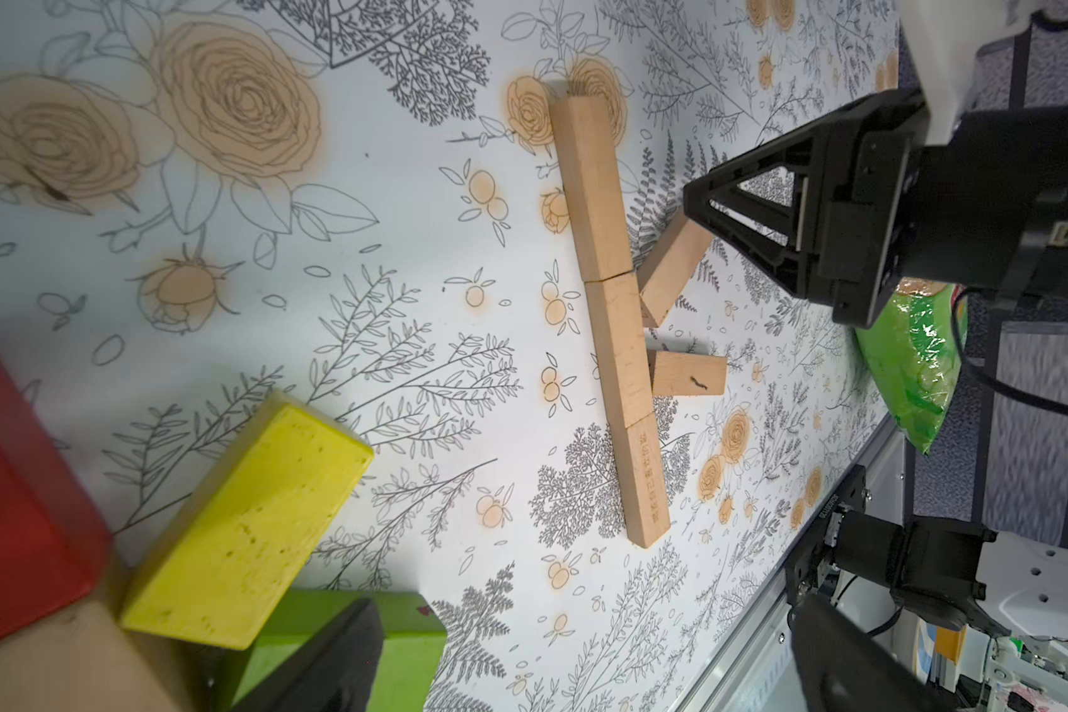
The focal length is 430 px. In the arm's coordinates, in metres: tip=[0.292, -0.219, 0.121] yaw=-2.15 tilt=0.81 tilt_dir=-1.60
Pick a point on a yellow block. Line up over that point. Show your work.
Yellow block: at (215, 576)
Where the gripper would land: (412, 494)
Offset right in the image ~ -0.060 m
Offset up in the image ~ 0.001 m
Image right, in the arm's axes = (cos(yaw), sin(yaw)) = (cos(-2.15), sin(-2.15)) = (-0.547, -0.837)
Image up, in the arm's axes = (-sin(yaw), cos(yaw)) = (0.837, -0.547)
Move = offset right * image right + offset up * image up = -0.060 * (-0.547, -0.837) + 0.001 * (0.837, -0.547) = (0.034, 0.050) m
Goal = tip + move = (0.292, -0.219) + (0.034, 0.050) = (0.326, -0.169) m
Distance to move = sqrt(0.034**2 + 0.050**2) = 0.060 m
Lined up to begin with (within 0.02 m)? 0.060 >= 0.02, so no
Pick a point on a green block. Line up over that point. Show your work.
Green block: at (416, 634)
Where the gripper would land: (412, 494)
Offset right in the image ~ -0.009 m
Offset up in the image ~ -0.037 m
Image right, in the arm's axes = (cos(yaw), sin(yaw)) = (cos(-2.15), sin(-2.15)) = (-0.547, -0.837)
Image up, in the arm's axes = (-sin(yaw), cos(yaw)) = (0.837, -0.547)
Move = offset right * image right + offset up * image up = -0.009 * (-0.547, -0.837) + (-0.037) * (0.837, -0.547) = (-0.026, 0.028) m
Goal = tip + move = (0.292, -0.219) + (-0.026, 0.028) = (0.266, -0.191) m
Distance to move = sqrt((-0.026)**2 + 0.028**2) = 0.038 m
Lined up to begin with (within 0.02 m)? 0.038 >= 0.02, so no
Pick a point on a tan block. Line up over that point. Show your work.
Tan block: at (580, 114)
Where the gripper would land: (412, 494)
Offset right in the image ~ 0.070 m
Offset up in the image ~ 0.150 m
Image right, in the arm's axes = (cos(yaw), sin(yaw)) = (cos(-2.15), sin(-2.15)) = (-0.547, -0.837)
Image up, in the arm's axes = (-sin(yaw), cos(yaw)) = (0.837, -0.547)
Move = offset right * image right + offset up * image up = 0.070 * (-0.547, -0.837) + 0.150 * (0.837, -0.547) = (0.087, -0.141) m
Goal = tip + move = (0.292, -0.219) + (0.087, -0.141) = (0.379, -0.360) m
Distance to move = sqrt(0.087**2 + (-0.141)**2) = 0.166 m
Lined up to begin with (within 0.02 m)? 0.166 >= 0.02, so no
